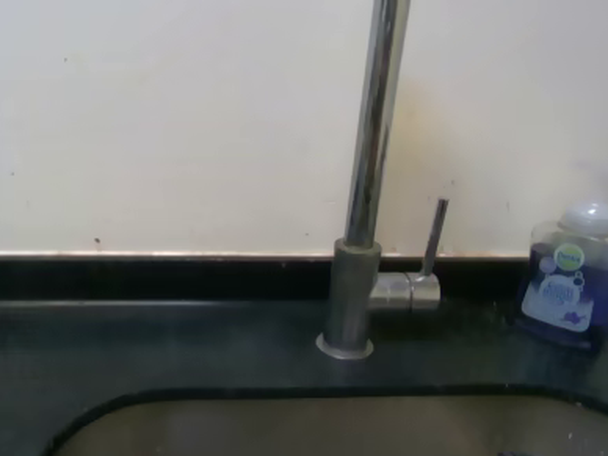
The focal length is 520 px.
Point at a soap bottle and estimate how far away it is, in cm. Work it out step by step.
Position in the image: (582, 256)
Edges: (548, 339), (599, 204)
Apparent size = √((599 - 548)² + (339 - 204)²) = 144 px
Real size ≈ 12.3 cm
Distance = focal length × real size / apparent size = 520 × 12.3 / 144 = 44.4 cm
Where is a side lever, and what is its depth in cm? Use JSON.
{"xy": [405, 292], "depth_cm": 42.1}
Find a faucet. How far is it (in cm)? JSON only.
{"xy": [367, 290], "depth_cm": 40.6}
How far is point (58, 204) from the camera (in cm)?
46.9
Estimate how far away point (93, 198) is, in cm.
46.8
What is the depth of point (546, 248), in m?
0.448
